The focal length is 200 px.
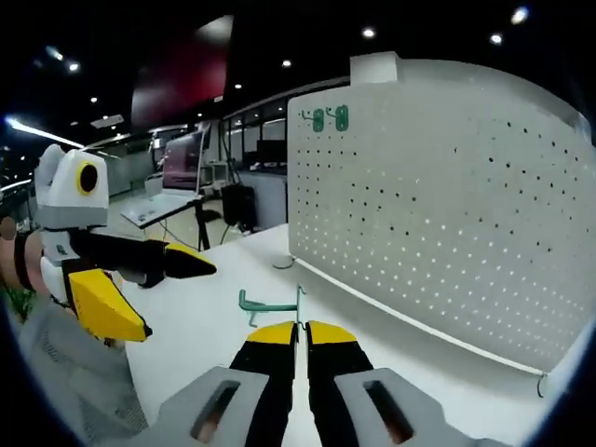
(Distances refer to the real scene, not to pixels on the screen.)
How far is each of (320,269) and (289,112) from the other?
1.128 ft

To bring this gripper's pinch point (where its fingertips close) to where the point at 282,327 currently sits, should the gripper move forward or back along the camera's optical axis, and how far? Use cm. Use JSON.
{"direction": "back", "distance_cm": 3.2}

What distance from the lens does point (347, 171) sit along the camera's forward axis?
0.304m

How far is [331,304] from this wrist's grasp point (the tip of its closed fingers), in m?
0.228

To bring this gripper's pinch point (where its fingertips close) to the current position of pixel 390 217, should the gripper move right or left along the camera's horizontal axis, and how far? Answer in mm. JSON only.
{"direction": "right", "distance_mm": 122}

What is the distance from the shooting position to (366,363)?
0.199ft

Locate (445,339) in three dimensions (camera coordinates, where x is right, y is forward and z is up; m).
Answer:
(0.244, 0.224, -0.184)

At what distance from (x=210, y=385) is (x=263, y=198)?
8.307 ft

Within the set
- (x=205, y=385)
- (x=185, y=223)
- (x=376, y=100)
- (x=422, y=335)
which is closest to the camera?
(x=205, y=385)

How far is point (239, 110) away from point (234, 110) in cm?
21.6

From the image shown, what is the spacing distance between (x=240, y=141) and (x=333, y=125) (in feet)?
18.124

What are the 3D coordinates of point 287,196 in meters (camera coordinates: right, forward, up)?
(-0.151, 2.203, 0.385)

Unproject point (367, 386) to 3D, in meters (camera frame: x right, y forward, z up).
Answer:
(0.023, 0.048, -0.053)

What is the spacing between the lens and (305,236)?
42.6cm

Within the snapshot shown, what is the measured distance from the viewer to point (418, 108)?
0.187 metres

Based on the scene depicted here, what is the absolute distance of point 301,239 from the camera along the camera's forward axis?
1.451 feet

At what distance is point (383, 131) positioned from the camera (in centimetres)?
23.8

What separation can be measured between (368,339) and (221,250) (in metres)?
0.436

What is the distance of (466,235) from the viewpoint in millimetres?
188

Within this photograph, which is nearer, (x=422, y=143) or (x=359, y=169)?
(x=422, y=143)

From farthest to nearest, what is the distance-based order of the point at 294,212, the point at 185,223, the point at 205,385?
the point at 185,223 > the point at 294,212 > the point at 205,385

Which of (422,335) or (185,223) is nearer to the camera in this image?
(422,335)

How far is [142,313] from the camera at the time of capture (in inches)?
10.49

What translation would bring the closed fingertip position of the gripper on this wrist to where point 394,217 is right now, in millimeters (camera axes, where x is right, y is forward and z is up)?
(126, 138, 74)

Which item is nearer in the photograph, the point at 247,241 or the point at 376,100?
the point at 376,100

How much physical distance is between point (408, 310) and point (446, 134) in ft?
0.910

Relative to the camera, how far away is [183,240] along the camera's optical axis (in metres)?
2.260
